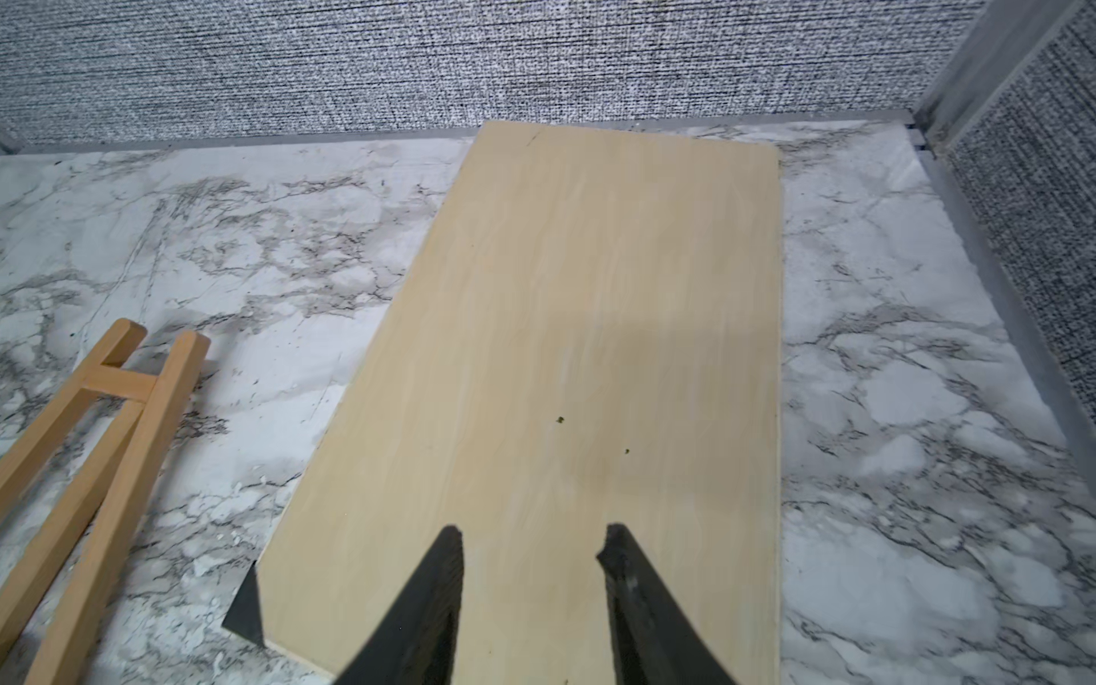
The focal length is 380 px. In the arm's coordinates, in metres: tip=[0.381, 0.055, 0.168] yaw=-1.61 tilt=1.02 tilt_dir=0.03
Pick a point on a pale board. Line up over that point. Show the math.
Pale board: at (564, 326)
Where the gripper would land: (565, 573)
Error right in the image ≈ 0.005 m
Error up in the image ≈ 0.157 m
Image right, in the arm's axes = (cos(yaw), sin(yaw)) = (cos(-1.61), sin(-1.61)) = (-0.039, -0.999)
Image up, in the arm's axes = (-sin(yaw), cos(yaw)) = (0.999, -0.039)
Move = error right * image right + error up * image up = 0.005 * (-0.039, -0.999) + 0.157 * (0.999, -0.039) = (0.157, -0.011) m
New position = tip + move = (0.381, 0.055) + (0.157, -0.011) = (0.538, 0.044) m
Distance to move = sqrt(0.157^2 + (-0.011)^2) = 0.157 m
Already lined up (within 0.02 m)? 0.157 >= 0.02, so no
